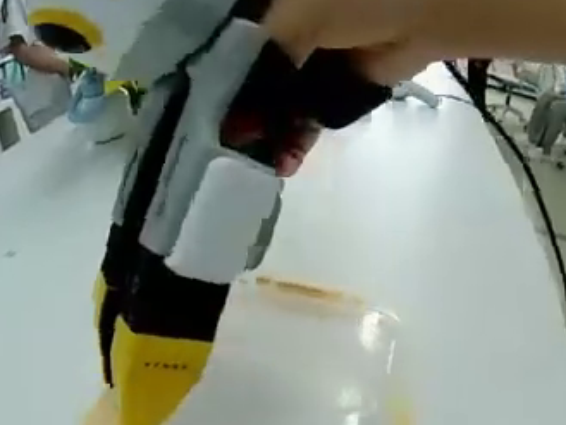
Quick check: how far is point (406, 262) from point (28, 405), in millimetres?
346

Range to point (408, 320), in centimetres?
25.6

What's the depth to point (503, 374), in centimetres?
20.5

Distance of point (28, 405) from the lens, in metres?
0.201

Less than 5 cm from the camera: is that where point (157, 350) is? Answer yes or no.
No

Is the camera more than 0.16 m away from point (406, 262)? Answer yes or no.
Yes

